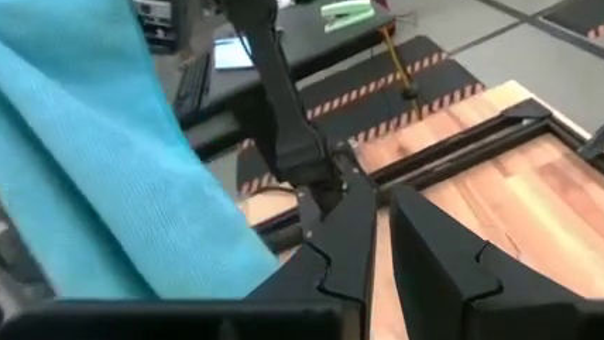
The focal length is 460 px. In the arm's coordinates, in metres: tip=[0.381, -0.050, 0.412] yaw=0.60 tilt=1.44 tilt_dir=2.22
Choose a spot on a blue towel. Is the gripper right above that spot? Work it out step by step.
Blue towel: at (41, 51)
Where the gripper would land: below the image
Gap right in the image ≈ -0.155 m
Gap up in the image ≈ 0.130 m
Image right, in the arm's axes = (cos(yaw), sin(yaw)) = (cos(0.60), sin(0.60)) = (0.825, 0.565)
Image up, in the arm's axes = (-sin(yaw), cos(yaw)) = (-0.565, 0.825)
Move = gap right * image right + gap up * image up = -0.155 * (0.825, 0.565) + 0.130 * (-0.565, 0.825) = (-0.201, 0.020) m
Goal = tip + move = (0.381, -0.050) + (-0.201, 0.020) = (0.180, -0.030) m
Length of the move = sqrt((-0.201)^2 + 0.020^2) = 0.202 m
Lined up (within 0.02 m)? 0.202 >= 0.02, so no
